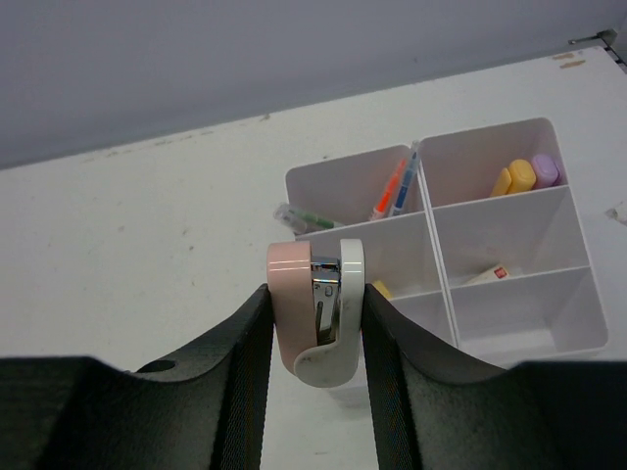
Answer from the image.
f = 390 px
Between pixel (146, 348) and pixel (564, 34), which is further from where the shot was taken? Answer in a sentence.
Out of pixel (564, 34) and pixel (146, 348), the one further from the camera is pixel (564, 34).
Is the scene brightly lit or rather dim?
Rather dim
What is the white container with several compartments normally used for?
Sorting and storing small items
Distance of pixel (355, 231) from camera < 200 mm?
No.
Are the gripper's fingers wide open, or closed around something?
Closed around something
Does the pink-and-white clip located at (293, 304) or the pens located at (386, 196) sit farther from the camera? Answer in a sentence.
Depth comparison of the pink-and-white clip located at (293, 304) and the pens located at (386, 196): the farther is the pens.
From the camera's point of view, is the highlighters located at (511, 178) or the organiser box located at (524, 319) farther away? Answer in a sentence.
Measured from the camera, the farther of the organiser box located at (524, 319) and the highlighters located at (511, 178) is the organiser box.
